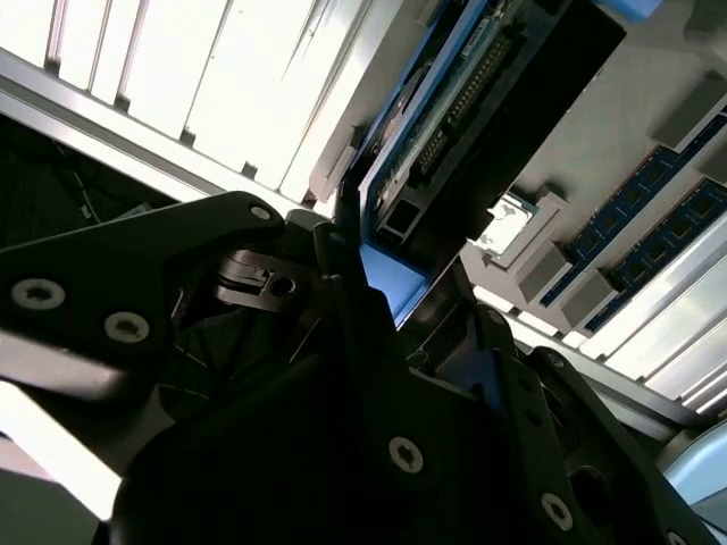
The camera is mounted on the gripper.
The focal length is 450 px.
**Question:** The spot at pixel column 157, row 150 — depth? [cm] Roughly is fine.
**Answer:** 27

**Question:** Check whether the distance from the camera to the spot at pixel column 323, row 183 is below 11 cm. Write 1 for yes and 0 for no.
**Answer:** 0

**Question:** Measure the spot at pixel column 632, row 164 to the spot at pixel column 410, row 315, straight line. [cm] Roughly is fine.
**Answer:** 19

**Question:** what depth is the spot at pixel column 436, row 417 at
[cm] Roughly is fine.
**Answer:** 8

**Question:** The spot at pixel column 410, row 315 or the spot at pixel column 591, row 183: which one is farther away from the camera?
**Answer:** spot at pixel column 591, row 183

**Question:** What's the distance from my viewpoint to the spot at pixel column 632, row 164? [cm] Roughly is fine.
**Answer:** 25

